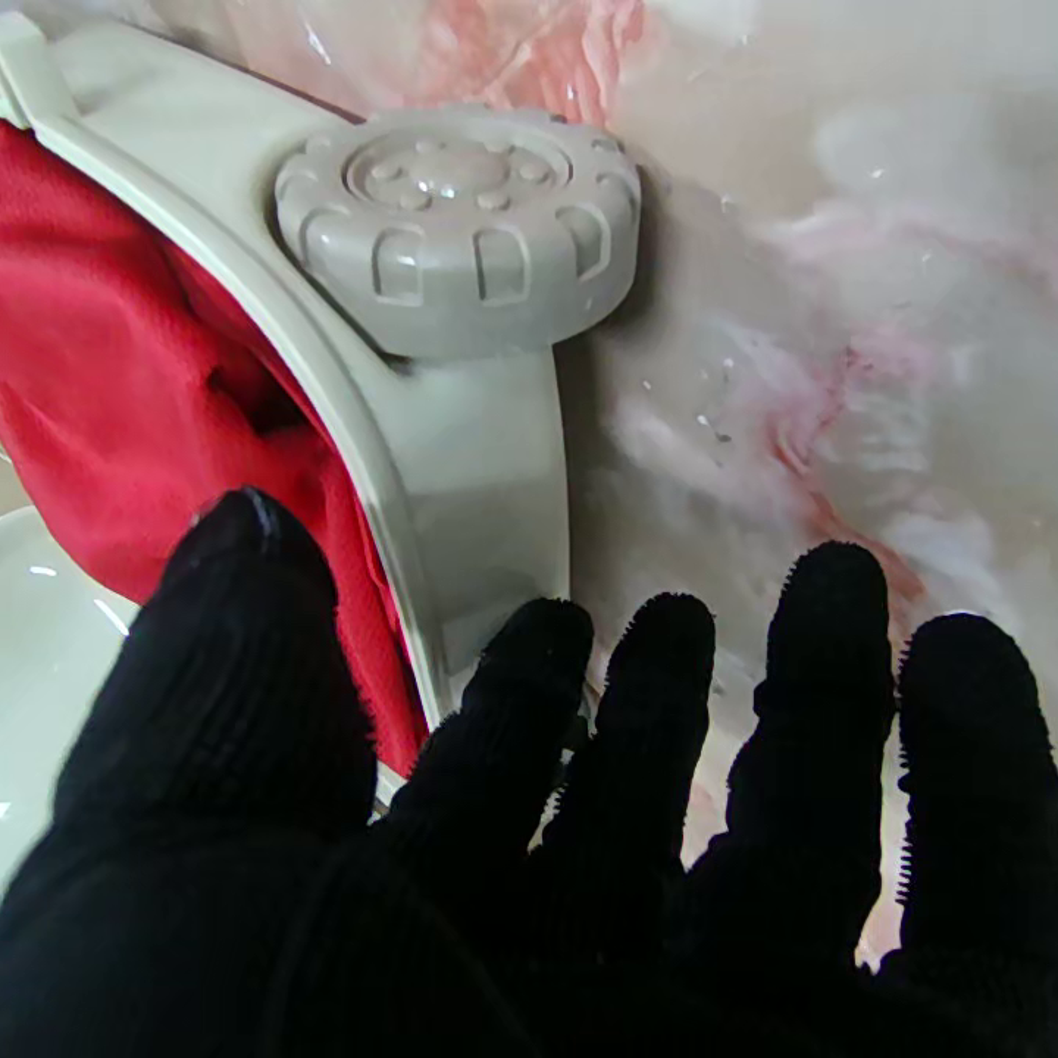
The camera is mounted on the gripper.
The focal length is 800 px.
The breadth of the wheel at column 456, row 225 is about 6 cm.
The distance from the camera to the wheel at column 456, row 225 is 12 cm.
